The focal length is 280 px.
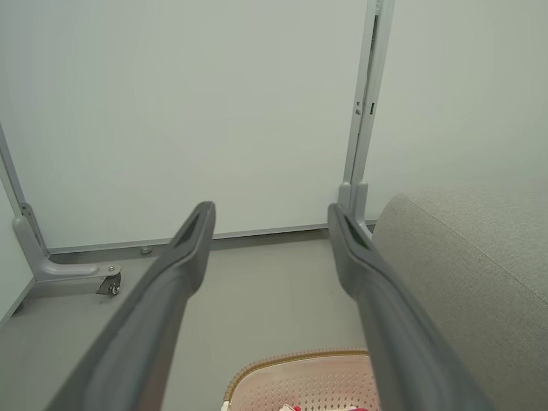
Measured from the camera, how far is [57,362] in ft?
1.944

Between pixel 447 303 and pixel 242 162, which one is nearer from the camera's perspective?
pixel 447 303

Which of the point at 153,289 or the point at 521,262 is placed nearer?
the point at 153,289

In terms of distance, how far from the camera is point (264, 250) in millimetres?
993

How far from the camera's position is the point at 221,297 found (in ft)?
2.596

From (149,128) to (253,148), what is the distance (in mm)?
296

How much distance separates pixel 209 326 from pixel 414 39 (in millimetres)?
992

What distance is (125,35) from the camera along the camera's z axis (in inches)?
24.75

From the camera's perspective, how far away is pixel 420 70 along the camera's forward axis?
2.808 ft

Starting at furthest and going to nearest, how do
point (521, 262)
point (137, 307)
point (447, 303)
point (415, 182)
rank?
point (415, 182) > point (447, 303) > point (521, 262) > point (137, 307)

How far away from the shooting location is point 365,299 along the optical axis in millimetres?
76

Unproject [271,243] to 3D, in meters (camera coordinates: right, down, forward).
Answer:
(-0.010, 0.139, 1.032)

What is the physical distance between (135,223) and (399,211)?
0.747 metres

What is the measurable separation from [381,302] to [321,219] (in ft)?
3.129

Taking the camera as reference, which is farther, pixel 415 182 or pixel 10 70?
pixel 415 182

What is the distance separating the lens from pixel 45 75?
0.619 meters

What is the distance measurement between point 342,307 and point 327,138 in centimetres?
50.4

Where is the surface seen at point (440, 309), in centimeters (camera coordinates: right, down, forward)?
(29.7, 18.6, 50.7)

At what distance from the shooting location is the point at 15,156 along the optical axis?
2.225 ft

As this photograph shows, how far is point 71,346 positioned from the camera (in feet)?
2.061

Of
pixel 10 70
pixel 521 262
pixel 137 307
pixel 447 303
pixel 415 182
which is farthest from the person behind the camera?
pixel 415 182

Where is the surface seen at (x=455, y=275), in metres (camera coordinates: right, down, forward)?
(0.308, 0.119, 0.482)

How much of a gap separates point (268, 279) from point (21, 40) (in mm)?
876
